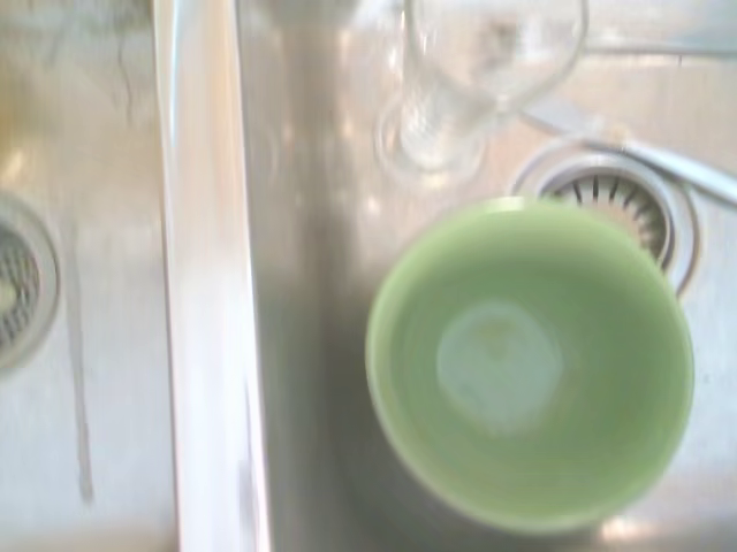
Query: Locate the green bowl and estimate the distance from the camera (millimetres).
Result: 530,368, 407 mm
